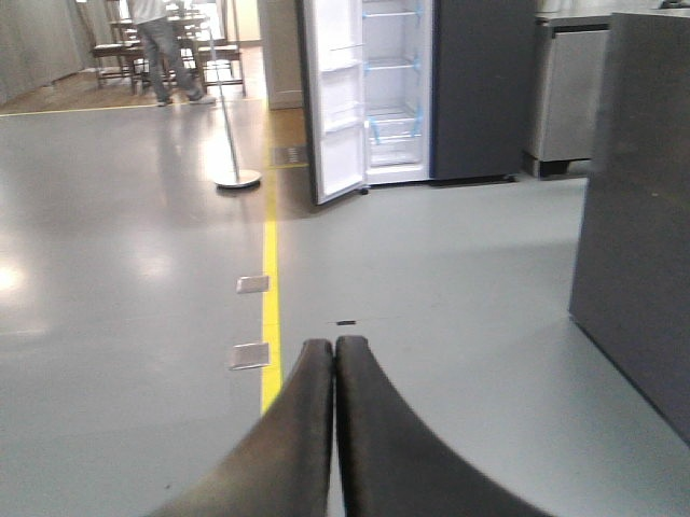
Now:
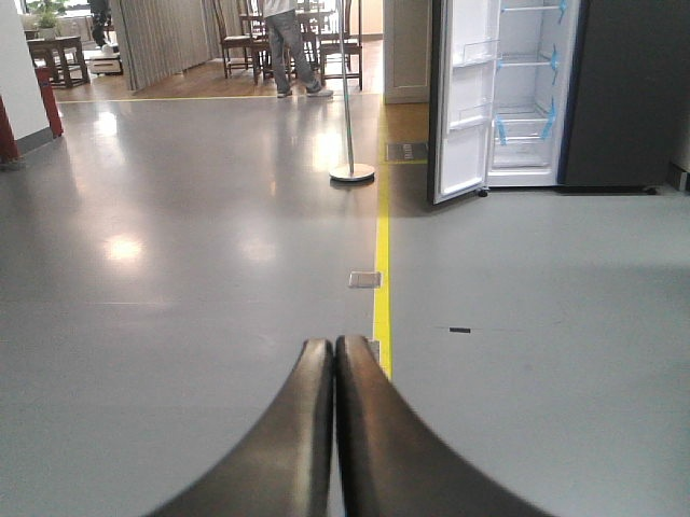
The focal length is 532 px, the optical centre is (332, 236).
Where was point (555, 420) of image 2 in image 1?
[432, 394]
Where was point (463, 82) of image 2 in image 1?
[333, 86]
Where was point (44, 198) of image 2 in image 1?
out of view
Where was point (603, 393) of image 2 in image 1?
[472, 364]
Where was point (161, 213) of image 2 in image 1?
[32, 236]
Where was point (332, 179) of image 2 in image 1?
[218, 187]
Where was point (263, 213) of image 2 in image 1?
[147, 227]
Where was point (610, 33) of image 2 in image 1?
[462, 37]
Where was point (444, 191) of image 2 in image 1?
[327, 191]
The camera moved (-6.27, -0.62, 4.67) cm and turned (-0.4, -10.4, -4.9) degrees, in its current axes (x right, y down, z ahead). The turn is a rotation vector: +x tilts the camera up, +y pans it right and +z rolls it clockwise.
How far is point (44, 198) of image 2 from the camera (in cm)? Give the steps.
Same point in image 1: out of view, so can't triangulate
Estimated depth ≈ 301.8 cm
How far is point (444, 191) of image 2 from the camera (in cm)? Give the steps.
Same point in image 1: (327, 191)
Lens distortion: small
With the camera's turn undone = (327, 191) rotated by (0.4, 10.4, 4.9) degrees = (429, 190)
Shift in x = 429 - 444 = -15 px
Pixels from centre = 429 - 332 = 97 px
Depth = (focal length · move right - pixels from centre · move ahead) / shift = (532 · (-6.27) - 97 · 4.67) / (-15) = (-3335.64 - 452.99) / (-15) = -3788.63 / (-15) = 252.6 cm
